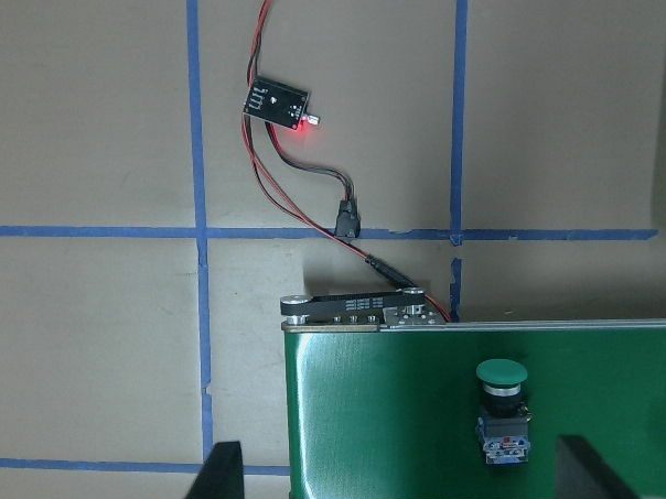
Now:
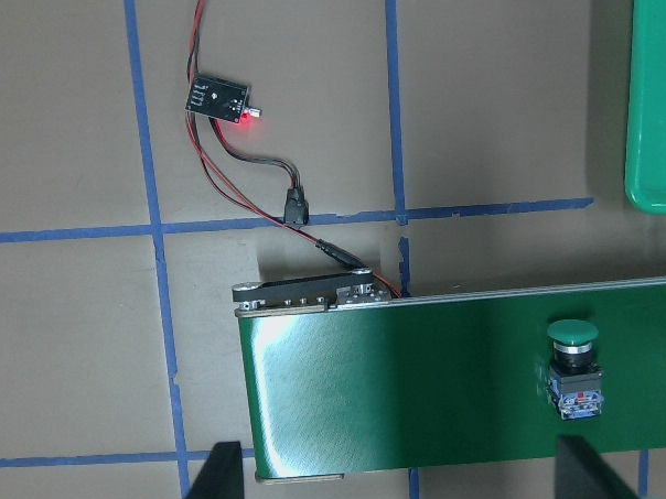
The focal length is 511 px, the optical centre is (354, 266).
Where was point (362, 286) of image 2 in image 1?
[412, 307]
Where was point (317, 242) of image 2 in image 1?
[366, 258]
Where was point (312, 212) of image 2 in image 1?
[364, 225]
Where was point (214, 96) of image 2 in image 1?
[273, 100]
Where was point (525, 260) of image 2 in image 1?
[582, 290]
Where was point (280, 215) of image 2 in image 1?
[331, 227]
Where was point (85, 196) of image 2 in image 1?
[131, 194]
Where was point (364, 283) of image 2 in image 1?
[415, 304]
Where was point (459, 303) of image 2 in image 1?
[518, 332]
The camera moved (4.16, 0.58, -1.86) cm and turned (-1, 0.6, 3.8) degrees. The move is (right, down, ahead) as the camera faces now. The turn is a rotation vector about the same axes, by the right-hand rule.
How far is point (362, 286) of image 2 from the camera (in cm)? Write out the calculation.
Same point in image 1: (412, 307)
Lens distortion: small
Without the rotation = (412, 307) rotated by (1, -0.6, -3.8) degrees = (409, 294)
Shift in x = 409 − 362 = 47 px
Pixels from centre = 409 − 354 = 55 px
Depth = (focal length × move right − pixels from centre × move ahead) ÷ shift = (511 × 4.16 − 55 × (-1.86)) ÷ 47 = (2125.76 − (-102.3)) ÷ 47 = 2228.06 ÷ 47 = 47.4 cm
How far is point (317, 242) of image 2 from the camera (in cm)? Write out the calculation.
Same point in image 1: (366, 258)
Lens distortion: small
Without the rotation = (366, 258) rotated by (1, -0.6, -3.8) degrees = (360, 248)
Shift in x = 360 − 317 = 43 px
Pixels from centre = 360 − 354 = 6 px
Depth = (focal length × move right − pixels from centre × move ahead) ÷ shift = (511 × 4.16 − 6 × (-1.86)) ÷ 43 = (2125.76 − (-11.16)) ÷ 43 = 2136.92 ÷ 43 = 49.7 cm
